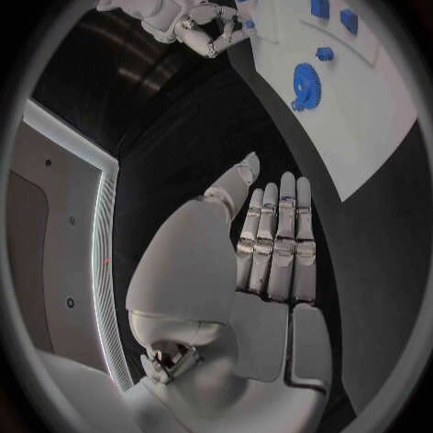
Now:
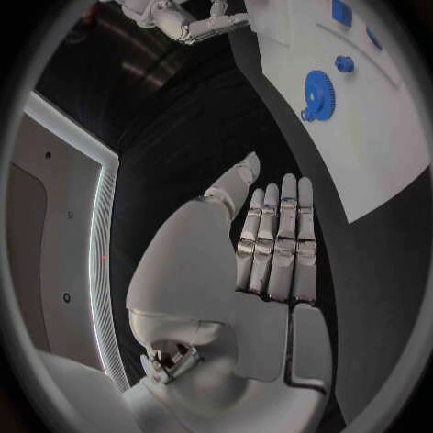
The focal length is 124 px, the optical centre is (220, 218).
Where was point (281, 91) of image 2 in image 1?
[273, 86]
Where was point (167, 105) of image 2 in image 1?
[165, 107]
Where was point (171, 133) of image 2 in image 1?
[169, 135]
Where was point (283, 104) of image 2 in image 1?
[276, 98]
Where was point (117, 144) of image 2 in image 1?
[117, 149]
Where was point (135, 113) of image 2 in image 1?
[133, 117]
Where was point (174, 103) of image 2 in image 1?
[172, 105]
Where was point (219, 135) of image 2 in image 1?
[217, 134]
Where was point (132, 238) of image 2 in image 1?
[134, 240]
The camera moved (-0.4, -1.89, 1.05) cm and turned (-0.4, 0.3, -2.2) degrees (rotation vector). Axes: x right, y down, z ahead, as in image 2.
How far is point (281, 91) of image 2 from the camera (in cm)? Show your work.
Same point in image 1: (273, 86)
Lens distortion: too large to triangulate
Estimated depth ≈ 21.0 cm
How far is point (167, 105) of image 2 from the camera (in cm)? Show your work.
Same point in image 1: (165, 107)
Lens distortion: too large to triangulate
Estimated depth ≈ 110.3 cm
